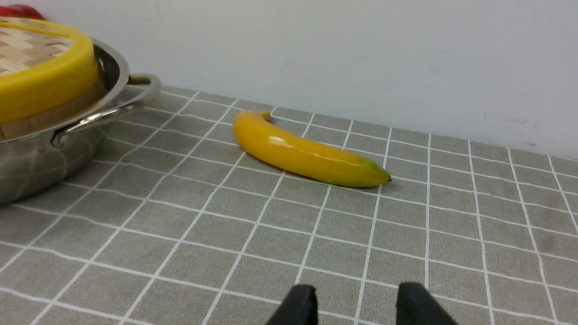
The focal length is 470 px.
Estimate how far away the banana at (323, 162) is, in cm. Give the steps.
True size ~ 16.7 cm
Edge pixels: (234, 122), (374, 186)
Apparent size = sqrt((374 - 234)**2 + (186 - 122)**2) = 154 px
Depth = focal length * true size / apparent size = 470 * 16.7 / 154 = 51.0 cm
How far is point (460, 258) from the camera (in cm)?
40.1
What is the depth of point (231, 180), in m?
0.462
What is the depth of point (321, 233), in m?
0.408
